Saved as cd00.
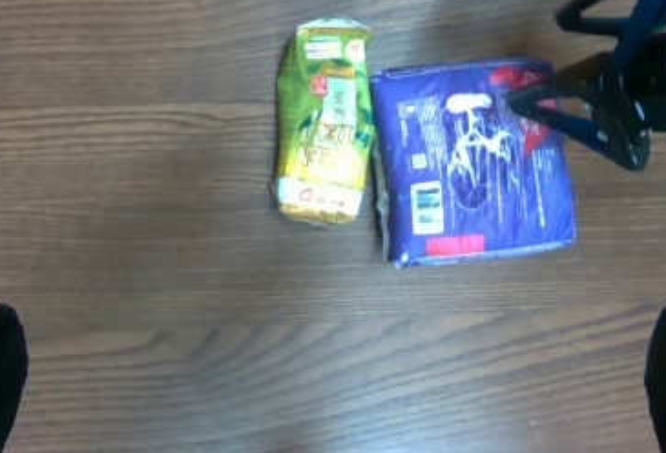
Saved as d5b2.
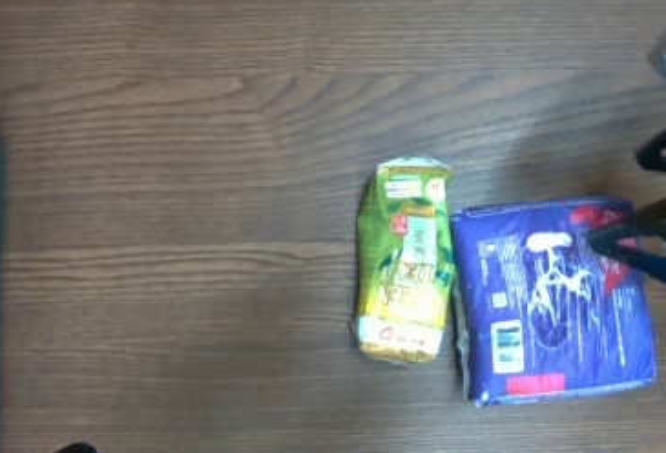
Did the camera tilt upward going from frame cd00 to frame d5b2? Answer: Yes.
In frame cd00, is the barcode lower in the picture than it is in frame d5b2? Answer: No.
